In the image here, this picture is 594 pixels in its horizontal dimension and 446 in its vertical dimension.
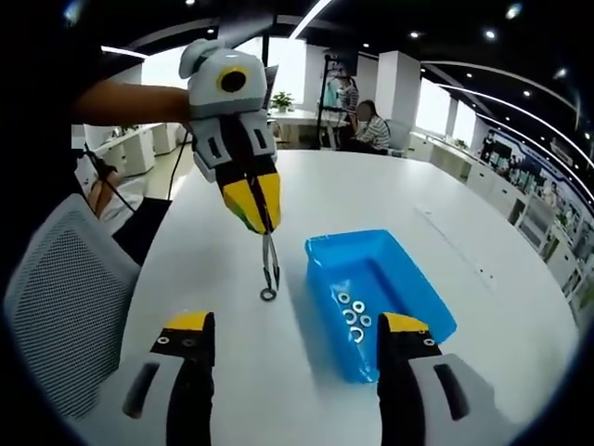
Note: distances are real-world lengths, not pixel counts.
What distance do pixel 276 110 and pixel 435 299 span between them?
3.202 metres

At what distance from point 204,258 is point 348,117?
233.0 cm

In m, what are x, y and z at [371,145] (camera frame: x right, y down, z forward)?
(0.835, -0.929, 1.976)

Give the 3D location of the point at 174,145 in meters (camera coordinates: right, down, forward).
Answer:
(-2.591, -1.717, 3.252)

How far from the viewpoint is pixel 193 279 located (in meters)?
0.227

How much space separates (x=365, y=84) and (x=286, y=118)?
2.799 m

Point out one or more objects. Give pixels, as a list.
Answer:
- thin tweezers [270,261]

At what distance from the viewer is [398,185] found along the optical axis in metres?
0.543

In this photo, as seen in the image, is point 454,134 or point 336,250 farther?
point 454,134

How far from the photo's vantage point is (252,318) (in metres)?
0.196

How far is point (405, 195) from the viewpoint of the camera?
488mm

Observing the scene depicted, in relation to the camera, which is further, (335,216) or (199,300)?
(335,216)

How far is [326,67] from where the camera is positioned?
4.643ft

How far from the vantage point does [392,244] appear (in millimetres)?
241

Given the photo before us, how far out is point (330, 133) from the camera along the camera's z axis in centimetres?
211.7

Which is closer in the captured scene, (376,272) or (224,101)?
(224,101)

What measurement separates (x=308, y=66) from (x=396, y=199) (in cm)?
422.1

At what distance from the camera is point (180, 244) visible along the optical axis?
274 mm
